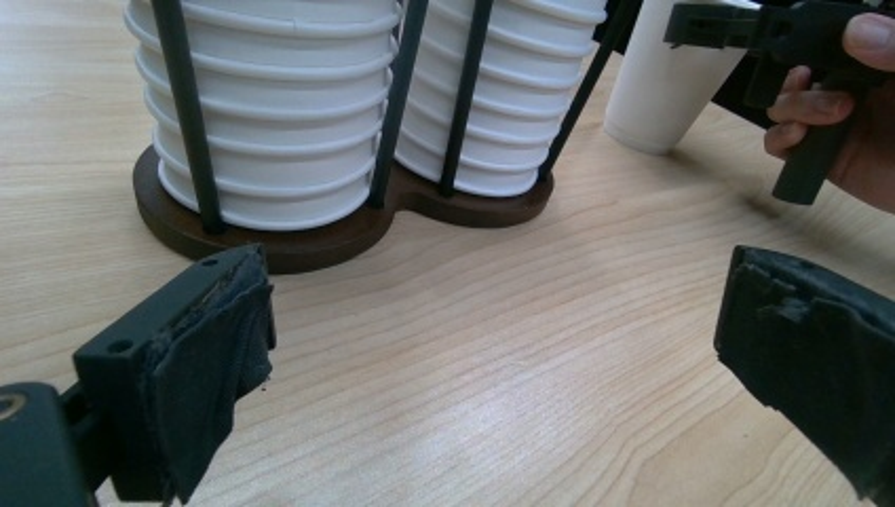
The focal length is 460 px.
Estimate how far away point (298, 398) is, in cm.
13.6
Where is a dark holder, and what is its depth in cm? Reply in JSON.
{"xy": [319, 237], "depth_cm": 17.6}
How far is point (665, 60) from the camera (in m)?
0.315
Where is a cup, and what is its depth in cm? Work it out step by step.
Position in the image: (659, 89)
Edges: (628, 50), (704, 107)
Apparent size = sqrt((704 - 628)**2 + (107 - 50)**2) = 95 px
Real size ~ 7.0 cm
Distance = focal length * real size / apparent size = 460 * 7.0 / 95 = 33.9 cm
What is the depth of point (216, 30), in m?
0.122
